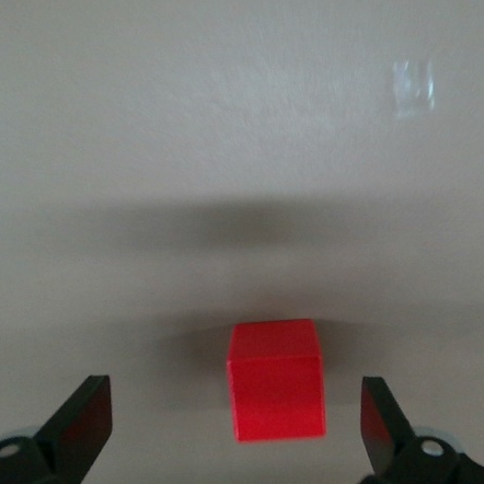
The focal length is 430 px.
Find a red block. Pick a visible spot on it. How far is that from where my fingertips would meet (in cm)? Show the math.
Where the fingertips would meet: at (237, 386), depth ≈ 16.4 cm
Red block: at (274, 363), depth ≈ 21.6 cm
Ahead = object depth − fingertip depth = 21.6 − 16.4 = 5.2 cm
Right of the fingertips ≈ 1.6 cm
Down from the fingertips ≈ 0.8 cm
Straight-line distance = √(ahead² + right² + down²) = √(5.2² + 1.6² + 0.8²) = 5.5 cm
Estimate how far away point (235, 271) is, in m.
0.255
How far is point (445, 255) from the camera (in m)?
0.253
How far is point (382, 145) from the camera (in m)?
0.243
